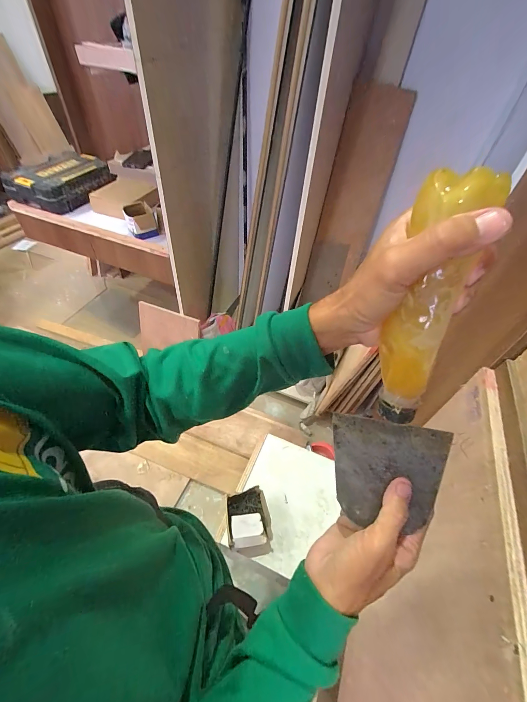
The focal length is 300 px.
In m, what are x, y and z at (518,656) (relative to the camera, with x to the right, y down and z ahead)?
(0.243, 0.291, 0.285)

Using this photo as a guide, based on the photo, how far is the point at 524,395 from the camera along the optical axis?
1.446 feet

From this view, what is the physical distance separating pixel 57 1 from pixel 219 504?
1768mm

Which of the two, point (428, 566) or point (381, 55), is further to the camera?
point (381, 55)

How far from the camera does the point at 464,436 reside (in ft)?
1.644

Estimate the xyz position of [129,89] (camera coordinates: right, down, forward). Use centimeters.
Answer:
(-40.2, -78.6, 89.6)

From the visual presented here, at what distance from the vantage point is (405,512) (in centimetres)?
25.5

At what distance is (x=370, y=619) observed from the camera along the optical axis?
62.0 cm

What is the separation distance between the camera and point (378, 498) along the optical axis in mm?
274

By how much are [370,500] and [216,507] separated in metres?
1.190

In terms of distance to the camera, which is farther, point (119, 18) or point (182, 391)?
point (119, 18)

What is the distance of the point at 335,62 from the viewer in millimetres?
922

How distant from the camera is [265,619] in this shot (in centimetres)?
27.1

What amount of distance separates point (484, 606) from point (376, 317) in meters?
0.379

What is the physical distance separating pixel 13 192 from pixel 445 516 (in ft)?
6.153

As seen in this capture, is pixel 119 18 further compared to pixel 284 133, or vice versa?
pixel 284 133

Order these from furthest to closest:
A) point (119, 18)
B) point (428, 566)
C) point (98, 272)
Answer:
point (98, 272), point (119, 18), point (428, 566)

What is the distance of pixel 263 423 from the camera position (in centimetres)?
148.9

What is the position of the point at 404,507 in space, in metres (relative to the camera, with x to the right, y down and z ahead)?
(0.121, 0.134, 0.256)

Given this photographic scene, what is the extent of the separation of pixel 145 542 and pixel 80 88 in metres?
1.376

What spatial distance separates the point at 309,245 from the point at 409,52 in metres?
0.766

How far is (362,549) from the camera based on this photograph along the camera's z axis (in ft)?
0.805

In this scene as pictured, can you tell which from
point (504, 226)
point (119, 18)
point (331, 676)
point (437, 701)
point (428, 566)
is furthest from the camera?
point (119, 18)
